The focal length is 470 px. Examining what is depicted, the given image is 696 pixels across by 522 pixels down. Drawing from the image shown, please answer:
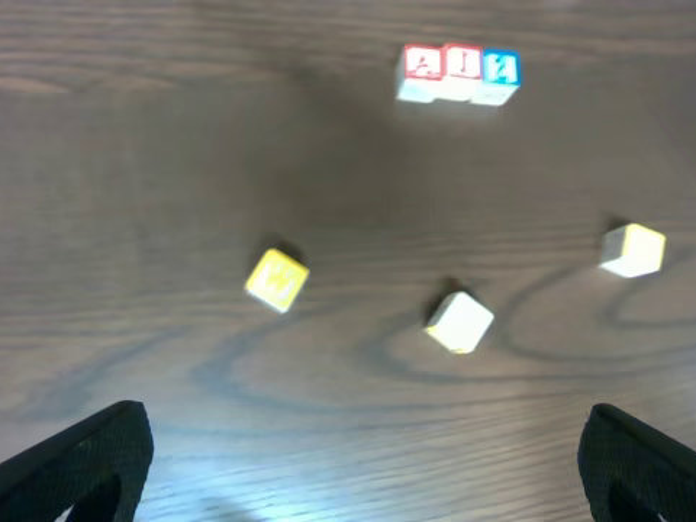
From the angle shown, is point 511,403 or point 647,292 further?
point 647,292

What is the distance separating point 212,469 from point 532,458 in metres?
0.224

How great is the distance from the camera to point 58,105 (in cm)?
34.1

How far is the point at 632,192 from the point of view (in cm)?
39.1

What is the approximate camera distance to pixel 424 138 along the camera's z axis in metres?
0.375

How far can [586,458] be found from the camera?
0.092 m

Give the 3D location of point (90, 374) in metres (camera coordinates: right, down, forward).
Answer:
(-0.167, 0.074, 0.309)

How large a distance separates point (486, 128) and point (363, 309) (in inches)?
7.19

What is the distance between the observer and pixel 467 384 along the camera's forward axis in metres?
0.340

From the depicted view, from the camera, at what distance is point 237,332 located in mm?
326

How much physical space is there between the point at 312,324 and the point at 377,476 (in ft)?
0.370

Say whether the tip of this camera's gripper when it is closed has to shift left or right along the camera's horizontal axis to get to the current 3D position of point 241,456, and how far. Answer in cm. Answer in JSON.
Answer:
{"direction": "left", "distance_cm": 7.2}

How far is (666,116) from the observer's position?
0.412 m

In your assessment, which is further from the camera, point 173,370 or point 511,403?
point 511,403

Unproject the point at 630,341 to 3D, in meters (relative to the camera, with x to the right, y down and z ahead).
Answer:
(0.223, 0.064, 0.363)

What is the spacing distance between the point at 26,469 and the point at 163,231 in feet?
0.932

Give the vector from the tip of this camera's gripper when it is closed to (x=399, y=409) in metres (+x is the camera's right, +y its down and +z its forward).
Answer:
(0.035, 0.071, 0.235)

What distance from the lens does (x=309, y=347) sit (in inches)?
13.02

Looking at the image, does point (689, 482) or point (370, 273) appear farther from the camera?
point (370, 273)

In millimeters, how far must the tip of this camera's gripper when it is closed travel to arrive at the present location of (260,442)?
243

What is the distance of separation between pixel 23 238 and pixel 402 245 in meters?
0.261

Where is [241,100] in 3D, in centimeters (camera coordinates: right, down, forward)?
(-8.1, -12.2, 36.1)

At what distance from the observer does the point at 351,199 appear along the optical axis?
14.04 inches

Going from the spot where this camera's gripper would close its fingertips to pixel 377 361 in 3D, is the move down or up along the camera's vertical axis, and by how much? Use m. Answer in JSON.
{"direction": "down", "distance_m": 0.038}

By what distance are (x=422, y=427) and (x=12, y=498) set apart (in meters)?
0.298

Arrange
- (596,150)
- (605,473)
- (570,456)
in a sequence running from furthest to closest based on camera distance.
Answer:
(596,150) > (570,456) > (605,473)

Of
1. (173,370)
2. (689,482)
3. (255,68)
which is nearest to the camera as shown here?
(689,482)
